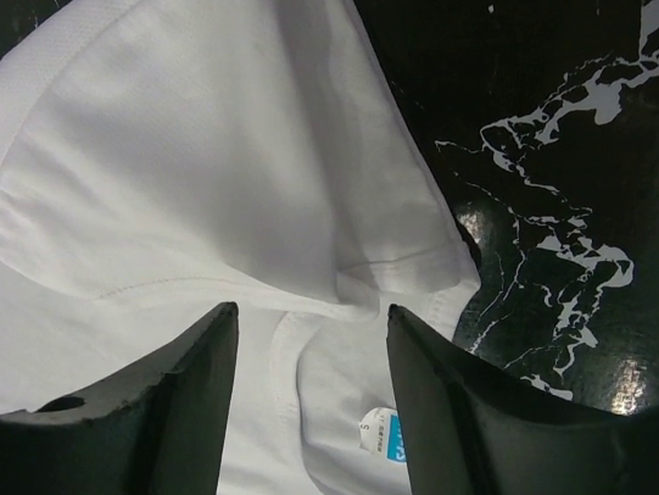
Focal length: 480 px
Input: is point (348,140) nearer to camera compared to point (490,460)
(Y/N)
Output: N
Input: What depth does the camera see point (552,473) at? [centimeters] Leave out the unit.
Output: 5.2
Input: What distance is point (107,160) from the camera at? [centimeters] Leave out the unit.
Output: 16.0
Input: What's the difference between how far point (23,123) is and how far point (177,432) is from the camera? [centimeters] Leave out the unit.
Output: 7.3
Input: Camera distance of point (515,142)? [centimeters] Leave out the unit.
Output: 13.8
